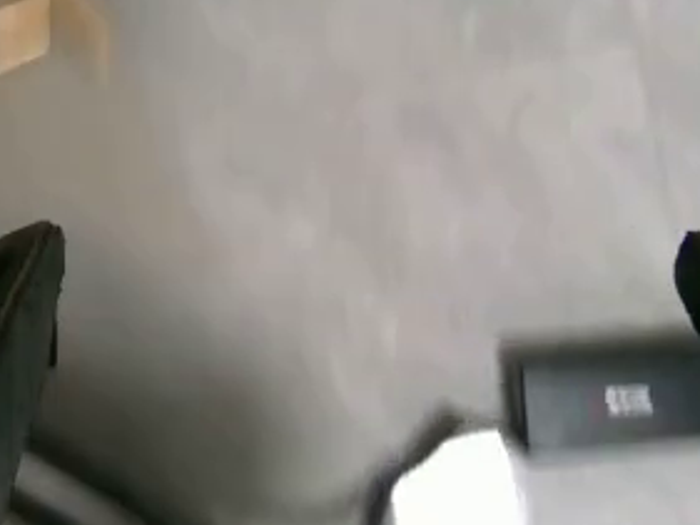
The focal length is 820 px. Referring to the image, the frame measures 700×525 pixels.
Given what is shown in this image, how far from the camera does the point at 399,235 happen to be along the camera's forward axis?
81.7 centimetres

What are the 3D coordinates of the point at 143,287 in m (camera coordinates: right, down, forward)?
(-0.206, 0.024, 0.801)

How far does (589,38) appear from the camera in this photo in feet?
2.753

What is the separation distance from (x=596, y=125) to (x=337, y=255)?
0.964ft

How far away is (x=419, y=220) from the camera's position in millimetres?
819

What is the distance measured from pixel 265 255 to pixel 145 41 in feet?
0.812

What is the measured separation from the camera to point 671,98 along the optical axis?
84.1 centimetres

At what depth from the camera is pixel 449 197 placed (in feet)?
2.698

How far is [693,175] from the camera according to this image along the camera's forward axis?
2.751ft

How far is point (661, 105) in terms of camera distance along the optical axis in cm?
84.0

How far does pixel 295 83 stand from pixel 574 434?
1.448 ft

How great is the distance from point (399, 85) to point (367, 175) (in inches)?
3.82

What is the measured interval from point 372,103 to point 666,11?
31.7 cm

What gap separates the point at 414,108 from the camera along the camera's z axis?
825mm

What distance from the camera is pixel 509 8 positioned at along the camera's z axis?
835 millimetres

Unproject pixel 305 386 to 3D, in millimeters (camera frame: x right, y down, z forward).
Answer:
(-45, 123, 804)

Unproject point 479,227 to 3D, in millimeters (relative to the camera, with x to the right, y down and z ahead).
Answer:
(129, -36, 822)

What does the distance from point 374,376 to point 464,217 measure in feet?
0.599
